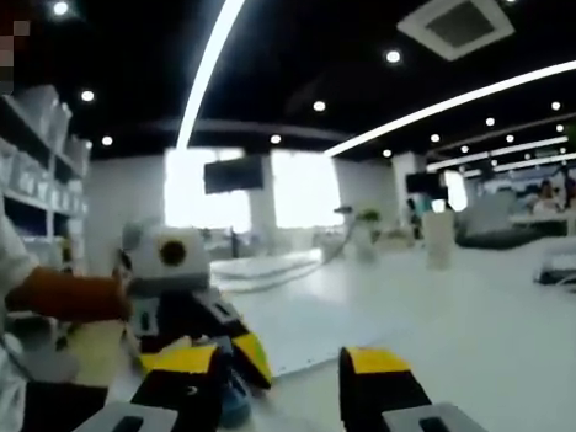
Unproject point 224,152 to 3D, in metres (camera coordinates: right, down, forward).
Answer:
(-1.181, -1.218, 4.747)

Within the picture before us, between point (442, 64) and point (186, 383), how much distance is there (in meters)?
3.959

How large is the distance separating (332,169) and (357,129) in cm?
109.7

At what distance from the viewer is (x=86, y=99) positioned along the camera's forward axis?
2505 millimetres

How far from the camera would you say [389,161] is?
237.56 inches

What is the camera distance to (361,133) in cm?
490.1

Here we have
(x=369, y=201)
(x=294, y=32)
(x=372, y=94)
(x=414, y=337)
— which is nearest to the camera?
(x=414, y=337)

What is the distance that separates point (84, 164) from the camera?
2.753 meters

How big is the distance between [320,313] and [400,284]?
0.189 m

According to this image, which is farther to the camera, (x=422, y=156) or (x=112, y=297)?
(x=422, y=156)

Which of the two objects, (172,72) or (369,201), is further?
(369,201)

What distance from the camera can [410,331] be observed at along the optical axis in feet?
0.777

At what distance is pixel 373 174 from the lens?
19.525 ft

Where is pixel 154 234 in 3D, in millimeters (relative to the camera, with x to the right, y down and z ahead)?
(-120, 16, 214)

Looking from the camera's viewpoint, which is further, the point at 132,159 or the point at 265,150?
the point at 265,150

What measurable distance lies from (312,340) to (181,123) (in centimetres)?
425.0

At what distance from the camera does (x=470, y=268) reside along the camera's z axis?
0.457 metres

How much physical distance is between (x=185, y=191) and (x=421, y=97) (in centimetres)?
435.0

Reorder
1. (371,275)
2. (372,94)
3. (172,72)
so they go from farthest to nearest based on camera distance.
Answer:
(372,94)
(172,72)
(371,275)

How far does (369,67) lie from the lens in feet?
9.712

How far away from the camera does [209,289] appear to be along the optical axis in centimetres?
24.5

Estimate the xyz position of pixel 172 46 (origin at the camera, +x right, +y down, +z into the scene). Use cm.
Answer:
(-120.0, -185.4, 218.4)

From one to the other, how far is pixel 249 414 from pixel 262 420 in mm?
11
